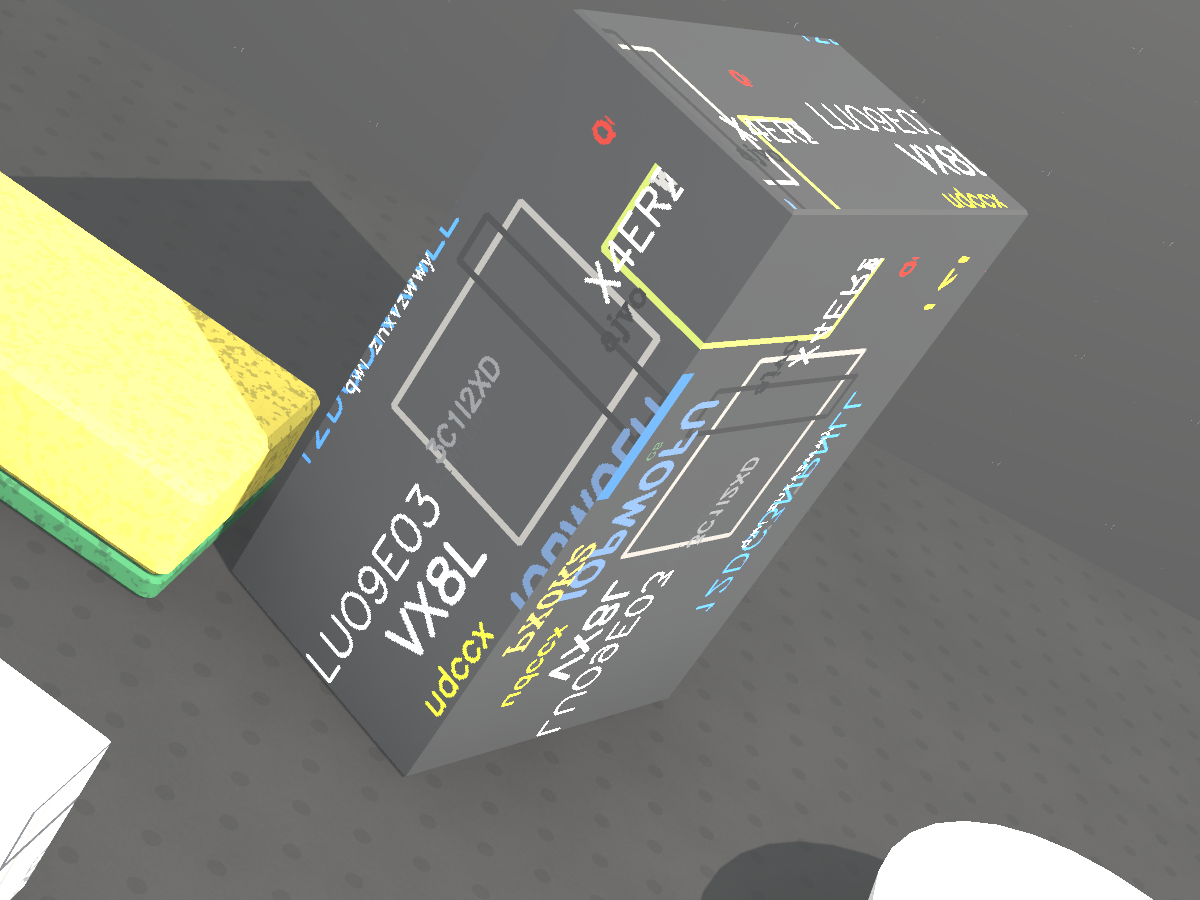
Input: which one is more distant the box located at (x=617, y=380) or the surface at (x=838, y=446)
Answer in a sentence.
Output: Of the box located at (x=617, y=380) and the surface at (x=838, y=446), the camera is farther from the surface at (x=838, y=446).
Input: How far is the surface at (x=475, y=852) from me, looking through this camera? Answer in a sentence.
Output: Along the camera's viewing axis, the surface at (x=475, y=852) is 49.1 cm out.
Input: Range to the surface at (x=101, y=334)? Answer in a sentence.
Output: By my estimate, the surface at (x=101, y=334) is 51.3 cm from the camera.
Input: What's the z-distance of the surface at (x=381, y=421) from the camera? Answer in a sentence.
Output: The picture puts the surface at (x=381, y=421) at a depth of 49.3 cm.
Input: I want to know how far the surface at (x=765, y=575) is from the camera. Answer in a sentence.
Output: The picture puts the surface at (x=765, y=575) at a depth of 65.8 cm.
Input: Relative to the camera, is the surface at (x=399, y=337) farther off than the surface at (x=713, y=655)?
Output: no
